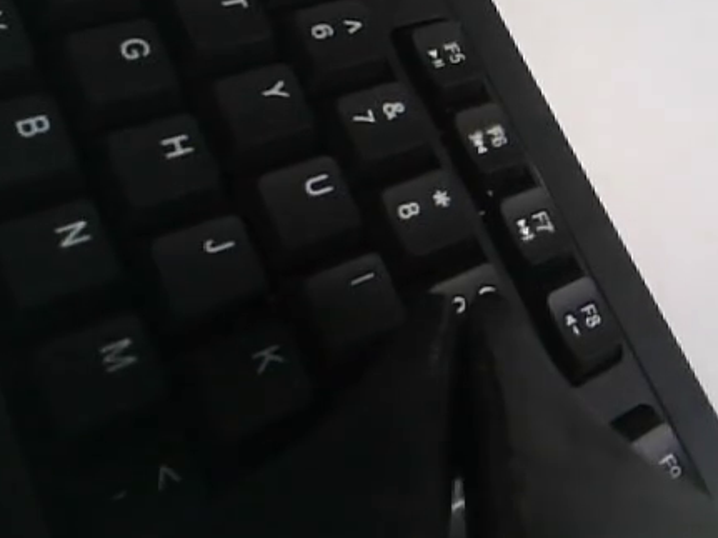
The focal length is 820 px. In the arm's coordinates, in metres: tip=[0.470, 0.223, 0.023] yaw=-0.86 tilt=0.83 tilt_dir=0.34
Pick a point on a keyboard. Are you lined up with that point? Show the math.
Keyboard: at (239, 119)
Spot straight below the gripper: (424, 409)
Gap right in the image ≈ -0.035 m
Gap up in the image ≈ 0.046 m
Image right, in the arm's axes = (cos(yaw), sin(yaw)) = (cos(-0.86), sin(-0.86)) = (0.652, -0.758)
Image up, in the arm's axes = (-sin(yaw), cos(yaw)) = (0.758, 0.652)
Move = gap right × image right + gap up × image up = -0.035 × (0.652, -0.758) + 0.046 × (0.758, 0.652) = (0.012, 0.057) m
Target = tip + move = (0.470, 0.223) + (0.012, 0.057) = (0.482, 0.280) m
Length of the move = √(0.012² + 0.057²) = 0.058 m
Lined up (within 0.02 m)? 0.058 ≥ 0.02, so no
